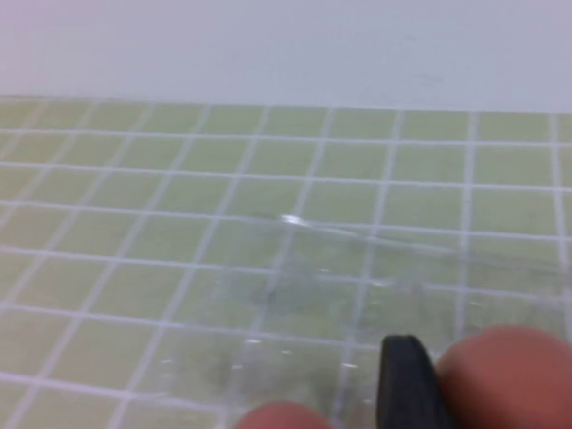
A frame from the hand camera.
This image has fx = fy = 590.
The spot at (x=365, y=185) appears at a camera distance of 14.7 in.
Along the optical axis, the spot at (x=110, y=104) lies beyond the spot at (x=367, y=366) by 8.9 in.
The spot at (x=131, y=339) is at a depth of 11.9 in.
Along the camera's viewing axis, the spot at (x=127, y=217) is 15.0 in out.
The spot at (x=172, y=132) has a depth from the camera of 17.8 in.
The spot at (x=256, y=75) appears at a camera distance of 16.9 in.
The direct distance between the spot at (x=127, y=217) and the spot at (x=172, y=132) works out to 3.9 in.
